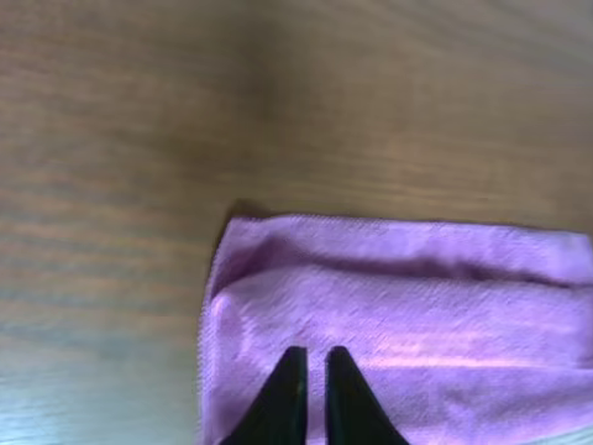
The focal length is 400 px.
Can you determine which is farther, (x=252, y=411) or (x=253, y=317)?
(x=253, y=317)

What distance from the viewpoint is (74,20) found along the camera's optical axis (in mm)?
188

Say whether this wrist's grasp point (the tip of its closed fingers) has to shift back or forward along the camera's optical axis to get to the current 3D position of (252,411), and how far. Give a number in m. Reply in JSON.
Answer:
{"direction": "back", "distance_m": 0.032}

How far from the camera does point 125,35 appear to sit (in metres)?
0.20

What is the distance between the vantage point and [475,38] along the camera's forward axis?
0.920ft

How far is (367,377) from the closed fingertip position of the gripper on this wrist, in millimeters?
140

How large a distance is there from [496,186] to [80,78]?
0.26 metres

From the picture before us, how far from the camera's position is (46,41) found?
18.3cm

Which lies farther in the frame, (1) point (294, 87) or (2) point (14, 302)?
(1) point (294, 87)

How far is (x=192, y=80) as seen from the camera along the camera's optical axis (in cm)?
20.5

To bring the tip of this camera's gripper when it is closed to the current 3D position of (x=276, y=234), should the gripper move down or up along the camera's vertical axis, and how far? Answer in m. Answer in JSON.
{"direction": "up", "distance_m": 0.028}

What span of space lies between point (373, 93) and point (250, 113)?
0.266ft

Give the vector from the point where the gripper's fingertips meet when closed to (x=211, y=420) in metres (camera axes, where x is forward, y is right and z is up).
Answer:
(0.093, -0.043, -0.059)

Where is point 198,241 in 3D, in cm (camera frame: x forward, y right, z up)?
(20.0, -4.8, -0.9)

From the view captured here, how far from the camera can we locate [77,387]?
0.579 feet

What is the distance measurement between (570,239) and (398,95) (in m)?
0.17

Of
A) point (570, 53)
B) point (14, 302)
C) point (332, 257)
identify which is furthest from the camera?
point (570, 53)

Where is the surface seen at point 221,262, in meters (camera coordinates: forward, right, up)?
(0.201, -0.037, -0.020)

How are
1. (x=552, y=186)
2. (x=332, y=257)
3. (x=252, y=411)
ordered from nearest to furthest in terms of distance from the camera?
(x=252, y=411), (x=332, y=257), (x=552, y=186)

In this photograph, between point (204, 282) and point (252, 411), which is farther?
point (204, 282)

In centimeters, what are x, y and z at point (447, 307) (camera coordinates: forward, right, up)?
(23.0, 8.8, -4.9)

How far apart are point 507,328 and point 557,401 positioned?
6.8 centimetres

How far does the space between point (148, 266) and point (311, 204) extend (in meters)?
0.09

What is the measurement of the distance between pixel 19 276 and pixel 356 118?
18.7cm

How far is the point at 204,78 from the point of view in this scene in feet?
0.68

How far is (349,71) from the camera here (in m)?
0.24

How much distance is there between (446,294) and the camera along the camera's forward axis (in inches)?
9.10
